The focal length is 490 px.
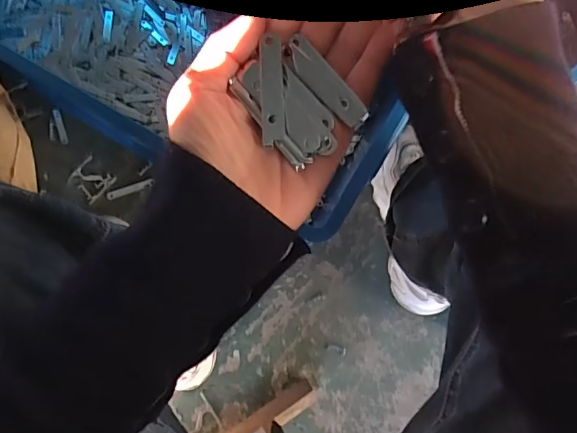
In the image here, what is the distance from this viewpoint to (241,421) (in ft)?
2.21

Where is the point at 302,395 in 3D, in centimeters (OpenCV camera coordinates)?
(1.9, 24.1, 66.0)

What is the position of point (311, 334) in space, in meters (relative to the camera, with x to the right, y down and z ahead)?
(0.033, 0.166, 0.692)

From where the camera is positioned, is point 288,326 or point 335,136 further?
point 288,326

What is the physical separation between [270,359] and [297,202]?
0.52m

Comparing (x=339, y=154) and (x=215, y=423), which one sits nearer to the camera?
(x=339, y=154)

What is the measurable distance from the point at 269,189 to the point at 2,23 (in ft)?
2.23

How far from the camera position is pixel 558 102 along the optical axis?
19.3 centimetres

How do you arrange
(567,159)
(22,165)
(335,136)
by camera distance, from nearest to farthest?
(567,159), (335,136), (22,165)

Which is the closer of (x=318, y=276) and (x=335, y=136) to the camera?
(x=335, y=136)

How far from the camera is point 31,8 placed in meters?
0.71

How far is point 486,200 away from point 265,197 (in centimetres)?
8.9

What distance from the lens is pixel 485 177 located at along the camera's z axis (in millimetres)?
195

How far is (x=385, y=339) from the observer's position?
698mm

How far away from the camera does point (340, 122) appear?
0.722 ft

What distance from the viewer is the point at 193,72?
8.48 inches

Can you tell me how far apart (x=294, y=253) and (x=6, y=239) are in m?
0.15

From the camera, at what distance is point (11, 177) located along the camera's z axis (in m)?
0.65

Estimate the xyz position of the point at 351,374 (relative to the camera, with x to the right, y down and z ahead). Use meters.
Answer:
(0.088, 0.222, 0.690)

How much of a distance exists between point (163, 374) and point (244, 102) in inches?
5.04

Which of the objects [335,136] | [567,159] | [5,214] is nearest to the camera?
[567,159]

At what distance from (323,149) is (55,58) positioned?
0.61m

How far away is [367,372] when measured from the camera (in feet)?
2.27
